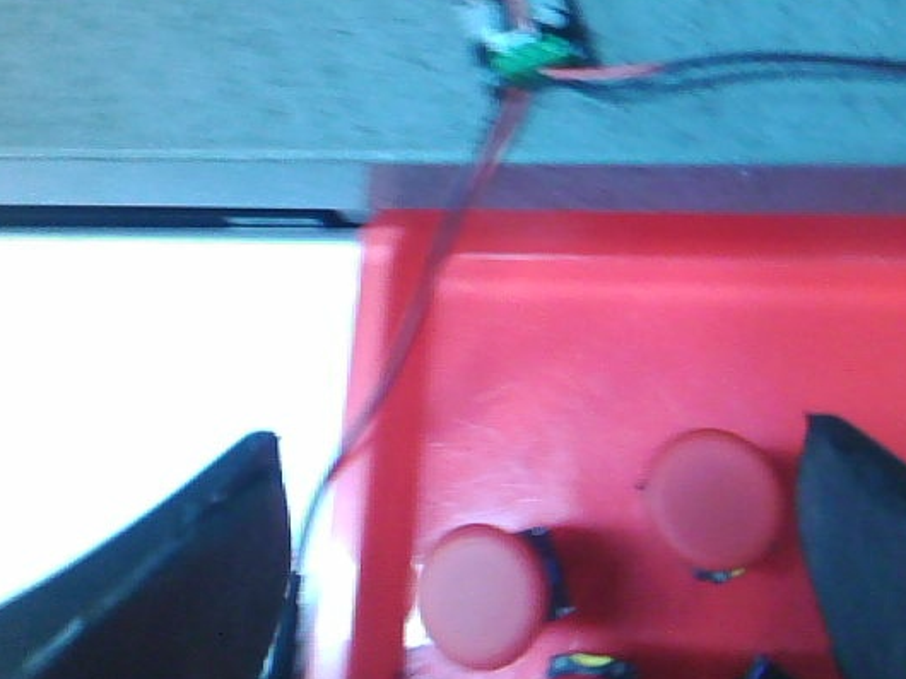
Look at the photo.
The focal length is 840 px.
Q: How wide should I open the fingers to get around the red button at column 482, row 594, in mm?
A: about 35 millimeters
Q: How long would a straight line from the red button at column 482, row 594 to the red tray at column 585, row 337 be, in mm?
A: about 118 millimeters
Q: Say the depth of the red tray at column 585, row 337. Use mm.
A: about 325 millimeters
